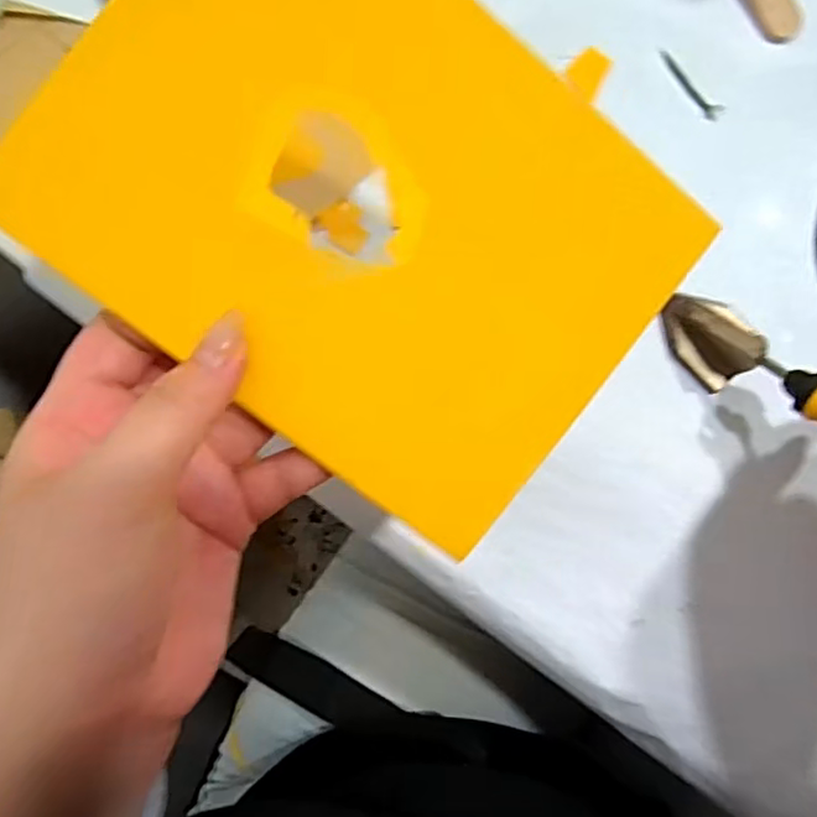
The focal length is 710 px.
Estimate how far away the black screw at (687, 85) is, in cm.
36.4
